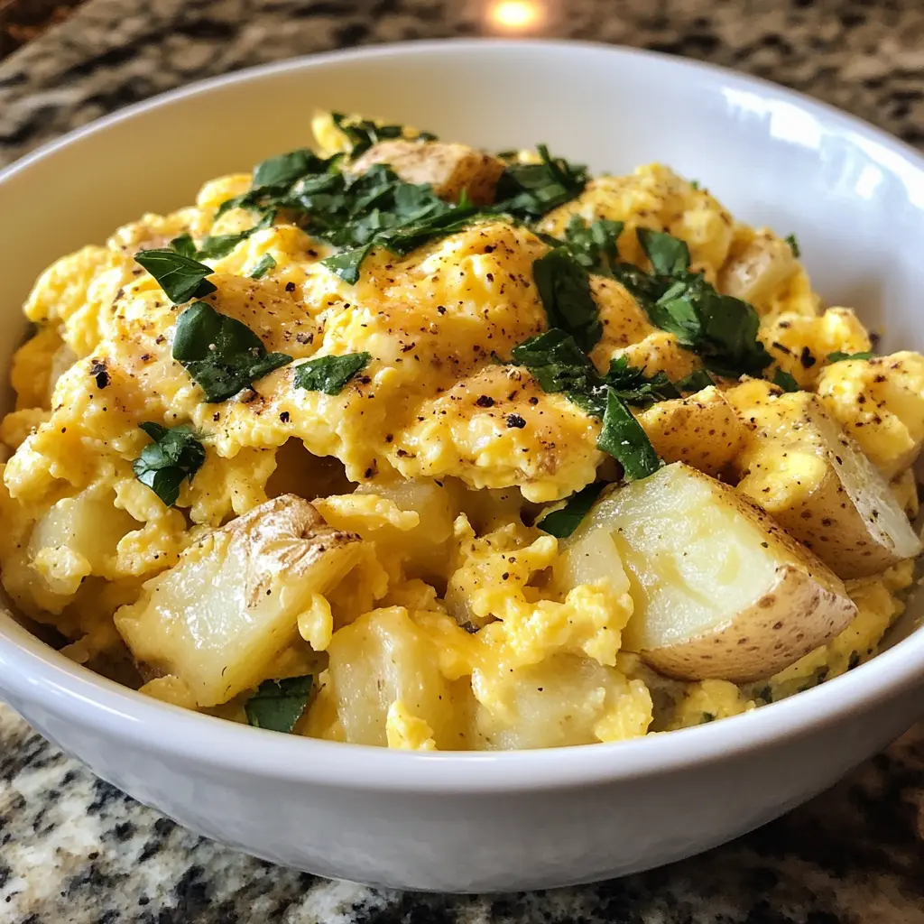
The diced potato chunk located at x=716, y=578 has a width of 29 mm.
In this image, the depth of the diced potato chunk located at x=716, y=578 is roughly 252 mm.
